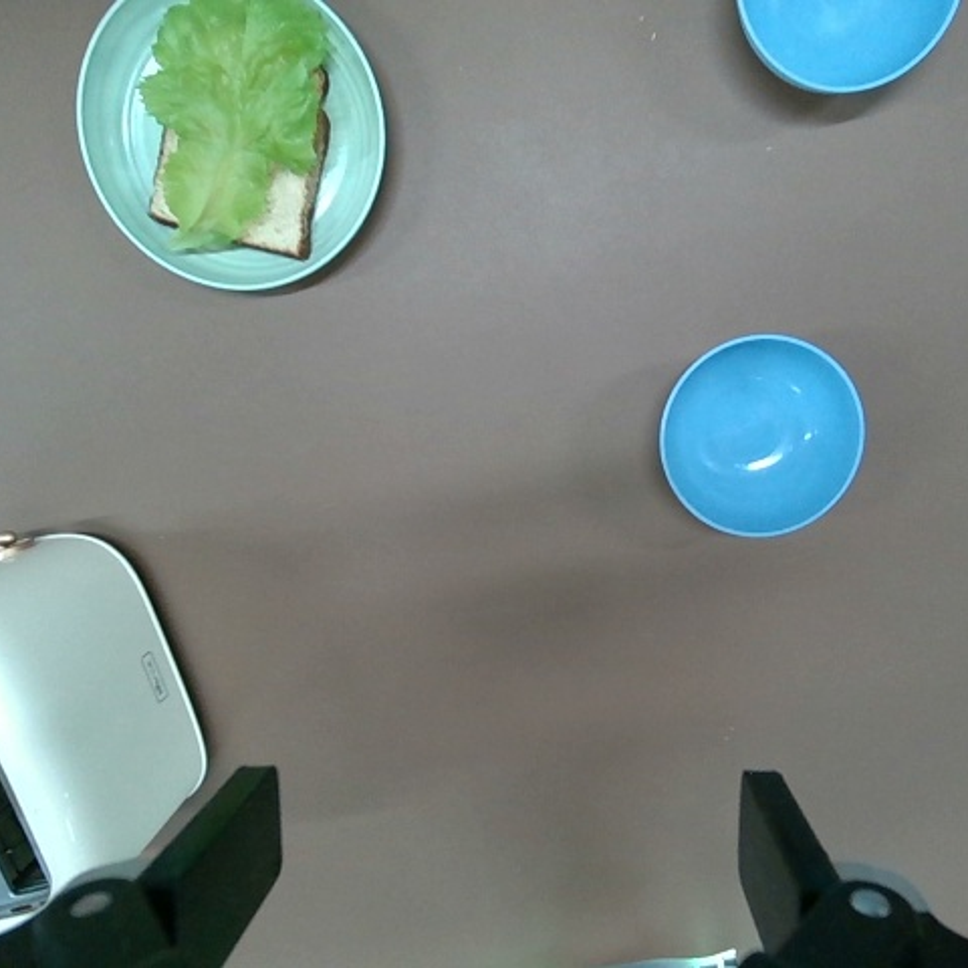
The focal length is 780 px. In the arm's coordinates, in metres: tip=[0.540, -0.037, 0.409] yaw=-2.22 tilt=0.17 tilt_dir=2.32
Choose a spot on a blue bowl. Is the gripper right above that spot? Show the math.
Blue bowl: at (765, 422)
Spot straight below the gripper: (564, 435)
Gap right in the image ≈ 0.142 m
Gap up in the image ≈ 0.008 m
Image right, in the arm's axes = (cos(yaw), sin(yaw)) = (cos(-2.22), sin(-2.22)) = (-0.605, -0.797)
Image up, in the arm's axes = (-sin(yaw), cos(yaw)) = (0.797, -0.605)
Move = gap right × image right + gap up × image up = 0.142 × (-0.605, -0.797) + 0.008 × (0.797, -0.605) = (-0.080, -0.118) m
New position = tip + move = (0.540, -0.037) + (-0.080, -0.118) = (0.460, -0.155) m
Length of the move = √((-0.080)² + (-0.118)²) = 0.143 m
Lined up (within 0.02 m)? 0.143 ≥ 0.02, so no
